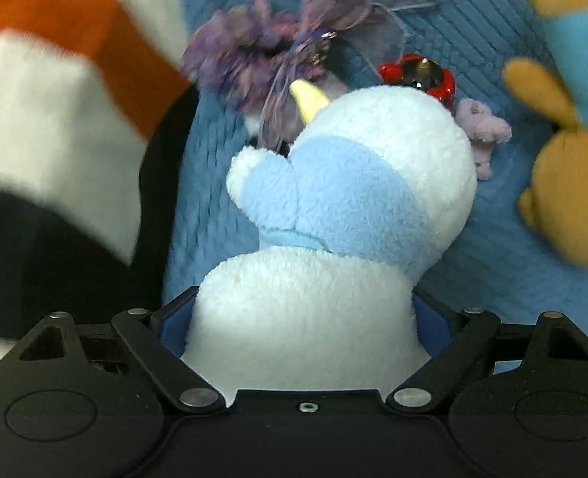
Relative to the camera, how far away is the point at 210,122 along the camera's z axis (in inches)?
13.28

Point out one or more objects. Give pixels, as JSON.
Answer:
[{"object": "small lilac plush", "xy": [483, 129]}, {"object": "purple fabric flower", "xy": [300, 36]}]

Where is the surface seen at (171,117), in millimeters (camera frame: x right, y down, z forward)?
(-123, -119, 337)

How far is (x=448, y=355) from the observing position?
0.077m

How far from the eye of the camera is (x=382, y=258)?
134 millimetres

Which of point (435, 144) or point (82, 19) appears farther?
point (82, 19)

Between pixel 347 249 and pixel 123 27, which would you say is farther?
pixel 123 27

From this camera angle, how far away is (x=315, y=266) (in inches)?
4.93

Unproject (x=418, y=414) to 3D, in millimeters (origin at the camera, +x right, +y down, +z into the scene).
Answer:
(22, 33, 59)

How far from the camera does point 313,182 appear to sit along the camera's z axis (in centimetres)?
14.4

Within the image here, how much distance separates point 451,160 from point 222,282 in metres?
0.111

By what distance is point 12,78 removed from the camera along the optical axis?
18.8cm

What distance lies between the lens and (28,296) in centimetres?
18.8

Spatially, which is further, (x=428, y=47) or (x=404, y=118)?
(x=428, y=47)

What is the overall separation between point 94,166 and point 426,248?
24.7 cm

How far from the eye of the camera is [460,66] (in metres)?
0.274

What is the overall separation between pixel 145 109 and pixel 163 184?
7.6 cm

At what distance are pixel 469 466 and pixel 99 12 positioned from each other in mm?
367
